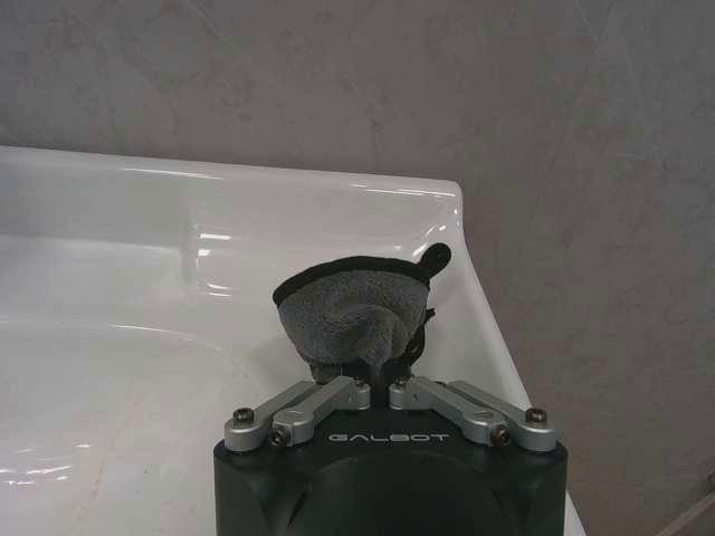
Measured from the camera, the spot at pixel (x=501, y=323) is 49.0 cm away.
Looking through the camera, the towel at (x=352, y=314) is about 19.8 cm away.
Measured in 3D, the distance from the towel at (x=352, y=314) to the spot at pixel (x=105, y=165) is 25.8 cm.
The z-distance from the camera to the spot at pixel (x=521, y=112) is 35.1 cm.
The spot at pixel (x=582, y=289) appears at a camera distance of 46.8 cm.
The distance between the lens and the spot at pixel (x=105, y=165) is 33.6 cm.
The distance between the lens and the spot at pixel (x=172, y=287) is 33.6 cm.
